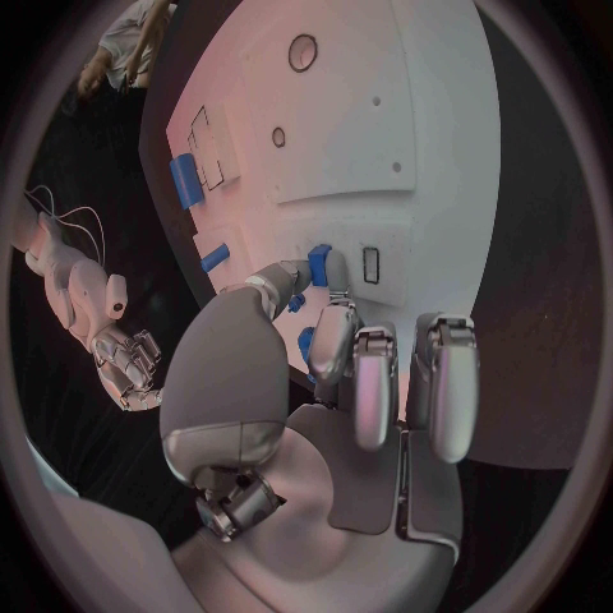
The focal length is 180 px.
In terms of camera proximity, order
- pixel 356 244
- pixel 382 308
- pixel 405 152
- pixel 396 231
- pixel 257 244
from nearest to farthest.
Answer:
pixel 405 152 < pixel 396 231 < pixel 356 244 < pixel 382 308 < pixel 257 244

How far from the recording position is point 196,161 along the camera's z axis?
6.65 inches

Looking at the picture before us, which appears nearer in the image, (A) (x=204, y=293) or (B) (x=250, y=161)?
(B) (x=250, y=161)

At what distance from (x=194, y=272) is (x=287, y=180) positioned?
441 millimetres

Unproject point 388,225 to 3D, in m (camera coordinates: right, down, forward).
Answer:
(0.049, -0.041, 0.099)

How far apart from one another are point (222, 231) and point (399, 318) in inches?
8.50

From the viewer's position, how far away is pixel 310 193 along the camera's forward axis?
0.117 meters

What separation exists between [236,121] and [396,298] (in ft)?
0.625

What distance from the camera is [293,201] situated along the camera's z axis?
0.448 feet

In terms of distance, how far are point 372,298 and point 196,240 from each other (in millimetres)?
295

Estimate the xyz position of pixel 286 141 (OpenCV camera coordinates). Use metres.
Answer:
(-0.017, -0.096, 0.104)

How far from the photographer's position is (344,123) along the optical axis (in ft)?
0.261

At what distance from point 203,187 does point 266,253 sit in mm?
129

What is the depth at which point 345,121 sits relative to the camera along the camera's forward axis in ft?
0.259

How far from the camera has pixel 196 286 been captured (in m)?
0.502

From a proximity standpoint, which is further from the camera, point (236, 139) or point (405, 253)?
point (236, 139)

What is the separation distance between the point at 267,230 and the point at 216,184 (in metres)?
0.068

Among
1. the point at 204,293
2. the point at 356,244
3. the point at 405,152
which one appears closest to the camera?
the point at 405,152

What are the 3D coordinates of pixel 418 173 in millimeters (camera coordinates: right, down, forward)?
(62, -61, 77)

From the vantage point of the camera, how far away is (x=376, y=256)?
114mm

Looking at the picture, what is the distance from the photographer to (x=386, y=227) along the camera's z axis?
0.100 m

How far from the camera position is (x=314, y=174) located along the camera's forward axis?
0.352 ft
